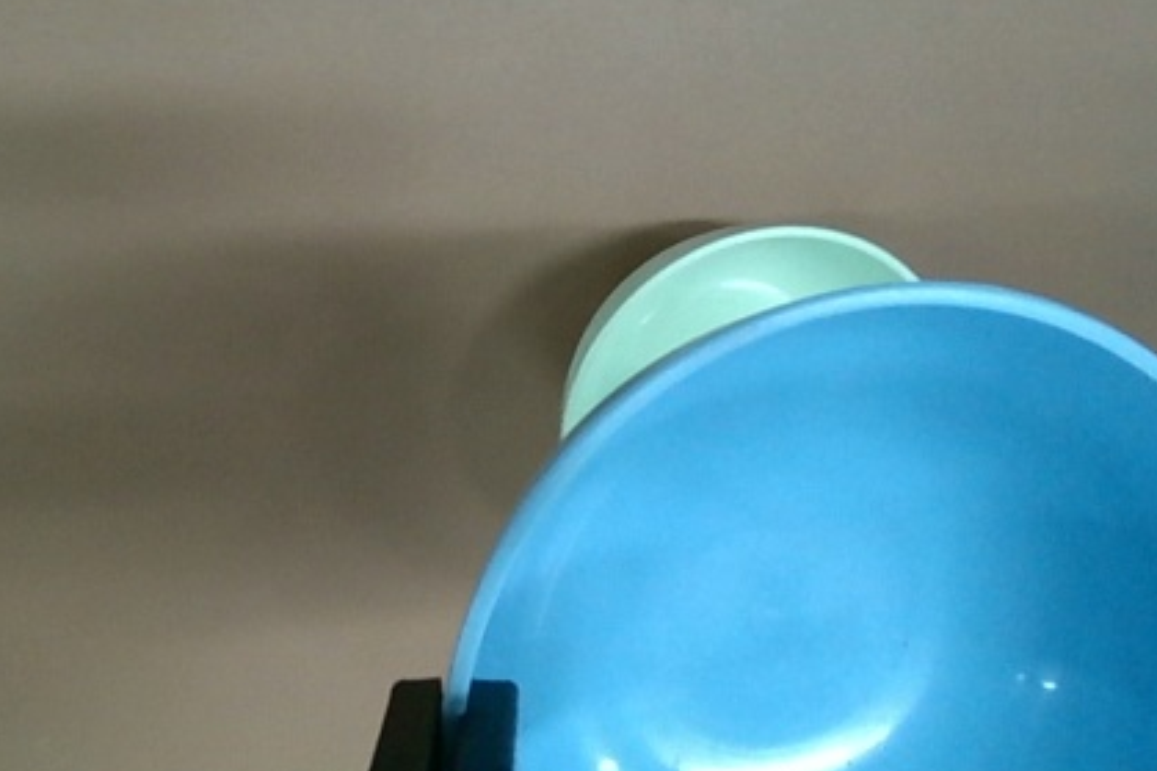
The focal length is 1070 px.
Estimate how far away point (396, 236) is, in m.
0.354
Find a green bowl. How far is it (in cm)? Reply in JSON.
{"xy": [719, 277], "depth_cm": 34.3}
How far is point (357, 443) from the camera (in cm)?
37.6
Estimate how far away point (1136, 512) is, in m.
0.180
